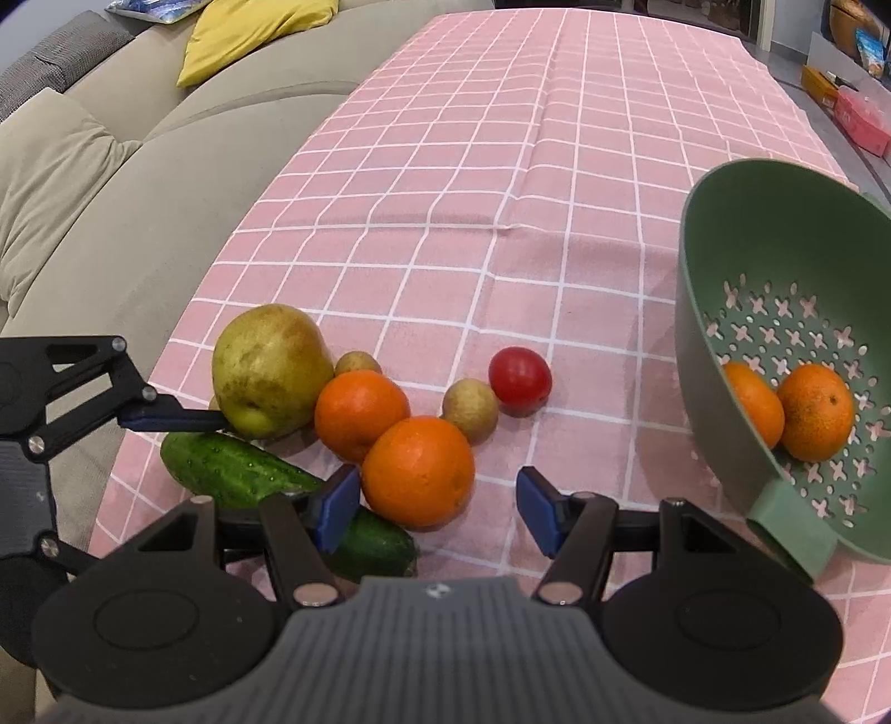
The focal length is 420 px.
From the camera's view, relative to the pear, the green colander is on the right.
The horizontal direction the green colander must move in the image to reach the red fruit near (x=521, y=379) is left.
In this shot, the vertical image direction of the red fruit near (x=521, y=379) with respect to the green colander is down.
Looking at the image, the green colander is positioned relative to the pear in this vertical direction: up.
